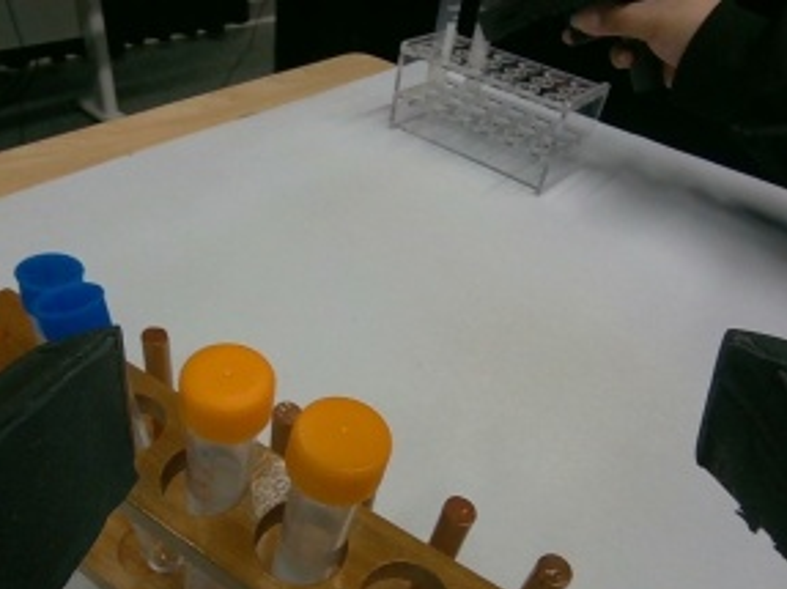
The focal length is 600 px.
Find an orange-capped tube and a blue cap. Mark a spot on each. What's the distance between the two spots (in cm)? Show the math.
Orange-capped tube: at (341, 434), depth ≈ 12.2 cm
Blue cap: at (69, 310), depth ≈ 14.9 cm
Offset in the image plane ≈ 7.4 cm
Depth offset = 14.9 − 12.2 = 2.7 cm
Distance = √(offset in the image plane² + depth offset²) = √(7.4² + 2.7²) = 7.9 cm
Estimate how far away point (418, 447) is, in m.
0.278
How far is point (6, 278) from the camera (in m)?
0.333
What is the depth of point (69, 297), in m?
0.148
